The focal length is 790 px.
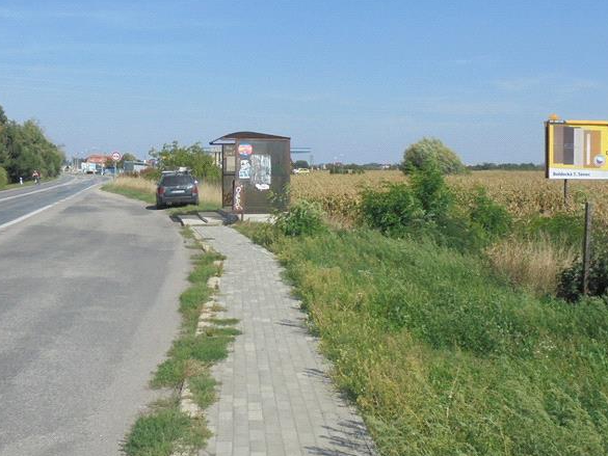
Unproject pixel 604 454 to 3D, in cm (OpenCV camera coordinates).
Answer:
(150, 113, 407)

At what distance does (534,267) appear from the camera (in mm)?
11756

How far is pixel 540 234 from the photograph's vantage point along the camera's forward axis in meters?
14.5

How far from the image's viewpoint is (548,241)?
1378cm

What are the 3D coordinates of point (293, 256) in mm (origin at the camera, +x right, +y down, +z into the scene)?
(-195, 513, 14572)

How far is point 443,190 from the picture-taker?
17409mm

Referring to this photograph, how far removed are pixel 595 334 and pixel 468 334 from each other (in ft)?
4.53

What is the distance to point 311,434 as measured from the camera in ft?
17.3

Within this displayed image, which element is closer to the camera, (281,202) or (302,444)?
(302,444)

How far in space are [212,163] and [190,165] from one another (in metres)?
1.39

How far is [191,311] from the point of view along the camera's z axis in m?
10.0

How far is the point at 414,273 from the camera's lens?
11509 millimetres

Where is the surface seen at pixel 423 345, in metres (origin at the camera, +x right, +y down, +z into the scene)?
(1.12, 1.10, 7.54)

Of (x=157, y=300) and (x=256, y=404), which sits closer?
(x=256, y=404)

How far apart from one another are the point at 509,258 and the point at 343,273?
9.17 feet

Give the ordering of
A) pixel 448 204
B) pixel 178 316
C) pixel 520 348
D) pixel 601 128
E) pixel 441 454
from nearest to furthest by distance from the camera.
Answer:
pixel 441 454 < pixel 520 348 < pixel 178 316 < pixel 448 204 < pixel 601 128

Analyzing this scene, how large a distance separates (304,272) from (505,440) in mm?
7980

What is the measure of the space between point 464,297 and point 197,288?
4292 mm

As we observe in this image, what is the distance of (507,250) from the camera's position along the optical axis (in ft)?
42.3

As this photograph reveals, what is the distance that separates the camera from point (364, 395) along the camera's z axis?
19.7ft

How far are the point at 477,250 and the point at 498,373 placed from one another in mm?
9004

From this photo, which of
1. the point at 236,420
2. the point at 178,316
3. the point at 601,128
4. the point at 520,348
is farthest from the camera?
the point at 601,128

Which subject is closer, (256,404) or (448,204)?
(256,404)
